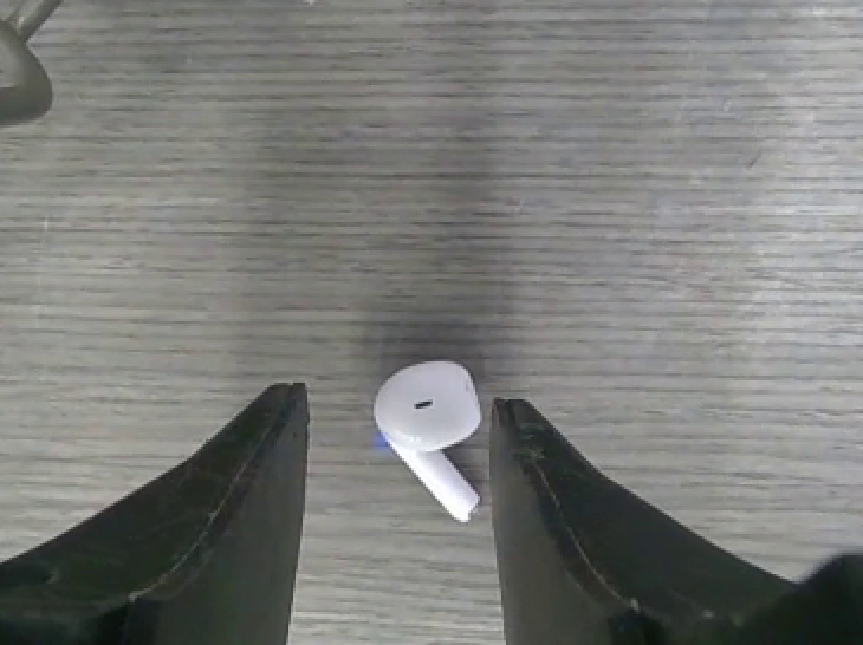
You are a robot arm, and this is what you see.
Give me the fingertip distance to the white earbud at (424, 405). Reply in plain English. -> From the end effector fingertips to the white earbud at (424, 405) it is 0.8 cm.
